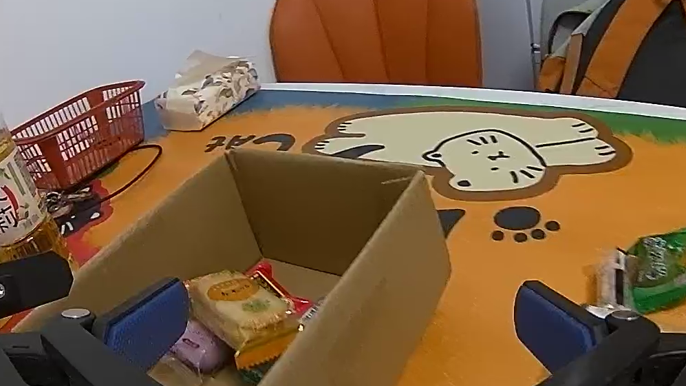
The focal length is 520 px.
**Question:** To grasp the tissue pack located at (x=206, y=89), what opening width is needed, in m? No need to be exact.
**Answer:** 0.09 metres

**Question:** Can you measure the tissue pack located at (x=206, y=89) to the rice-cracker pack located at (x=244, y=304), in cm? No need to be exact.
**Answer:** 48 centimetres

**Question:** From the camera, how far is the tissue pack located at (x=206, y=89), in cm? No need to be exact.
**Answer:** 70 centimetres

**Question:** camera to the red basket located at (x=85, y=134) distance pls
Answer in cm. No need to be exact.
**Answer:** 62 centimetres

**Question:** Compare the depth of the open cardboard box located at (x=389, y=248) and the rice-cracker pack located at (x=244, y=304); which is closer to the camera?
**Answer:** the open cardboard box

